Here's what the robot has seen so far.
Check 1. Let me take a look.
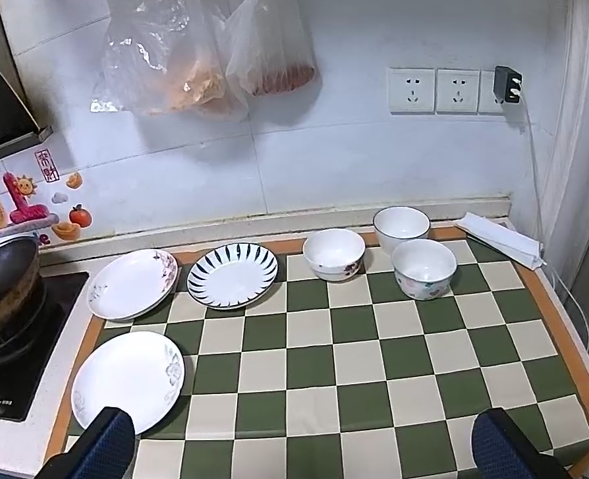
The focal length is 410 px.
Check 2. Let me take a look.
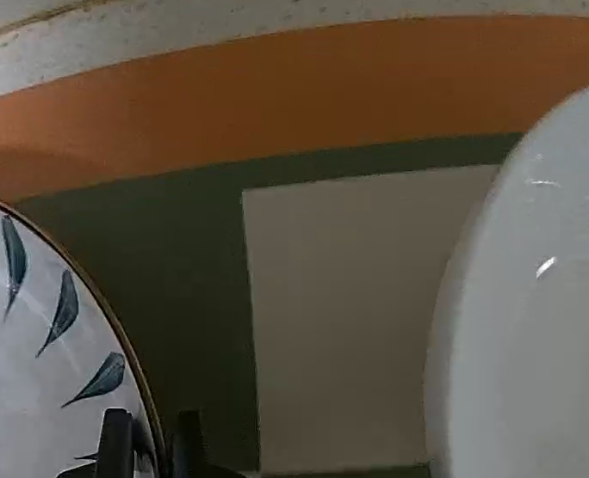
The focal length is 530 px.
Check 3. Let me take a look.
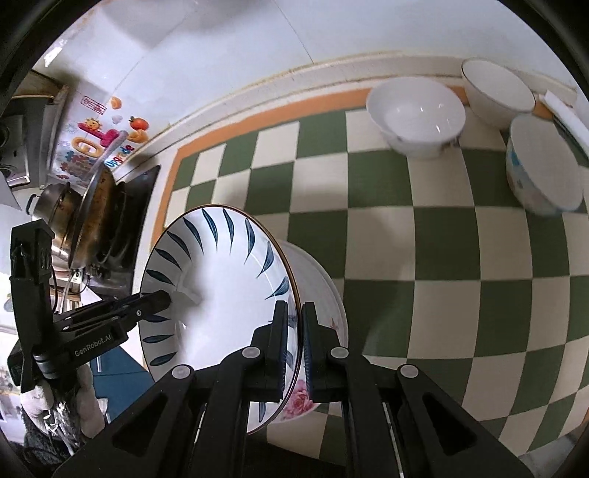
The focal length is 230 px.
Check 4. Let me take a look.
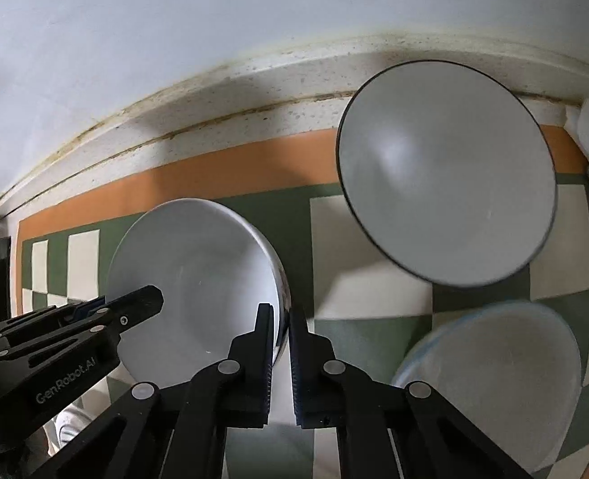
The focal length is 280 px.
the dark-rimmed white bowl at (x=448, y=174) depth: 14 centimetres
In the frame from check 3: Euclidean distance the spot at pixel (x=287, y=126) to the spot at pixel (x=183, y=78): 24 centimetres
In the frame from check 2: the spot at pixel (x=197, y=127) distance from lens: 16 centimetres
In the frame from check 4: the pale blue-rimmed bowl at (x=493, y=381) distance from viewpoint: 14 centimetres
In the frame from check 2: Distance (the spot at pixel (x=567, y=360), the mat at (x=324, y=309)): 7 centimetres
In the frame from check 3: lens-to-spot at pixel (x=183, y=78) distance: 31 centimetres
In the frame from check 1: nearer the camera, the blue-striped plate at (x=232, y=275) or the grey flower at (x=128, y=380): the grey flower
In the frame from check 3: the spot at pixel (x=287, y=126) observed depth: 33 centimetres
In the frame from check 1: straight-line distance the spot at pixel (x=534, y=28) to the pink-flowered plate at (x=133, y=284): 99 centimetres
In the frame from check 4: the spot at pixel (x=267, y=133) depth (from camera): 20 centimetres
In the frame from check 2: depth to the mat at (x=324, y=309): 14 centimetres
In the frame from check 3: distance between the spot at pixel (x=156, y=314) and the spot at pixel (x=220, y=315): 7 centimetres
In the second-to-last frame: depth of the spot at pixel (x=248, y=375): 7 centimetres
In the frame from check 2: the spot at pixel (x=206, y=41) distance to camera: 16 centimetres
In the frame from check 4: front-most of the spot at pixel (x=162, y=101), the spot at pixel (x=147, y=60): the spot at pixel (x=147, y=60)
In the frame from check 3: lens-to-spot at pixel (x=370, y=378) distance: 6 centimetres
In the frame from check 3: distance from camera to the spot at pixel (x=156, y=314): 18 centimetres
